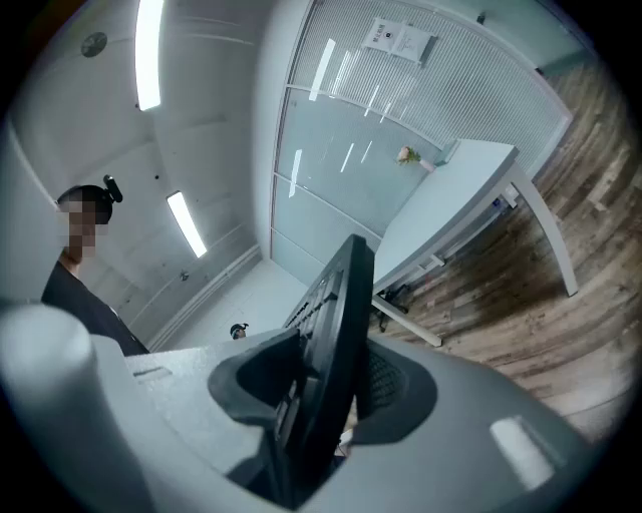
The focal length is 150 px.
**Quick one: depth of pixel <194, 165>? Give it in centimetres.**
200.0 cm.

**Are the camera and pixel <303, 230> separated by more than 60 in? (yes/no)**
Yes

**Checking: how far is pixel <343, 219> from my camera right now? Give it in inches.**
It's about 78.7 in away.

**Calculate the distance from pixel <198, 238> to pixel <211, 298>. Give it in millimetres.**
I get 1882 mm.

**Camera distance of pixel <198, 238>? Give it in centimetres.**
The depth is 212.9 cm.

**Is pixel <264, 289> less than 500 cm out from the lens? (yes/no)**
Yes

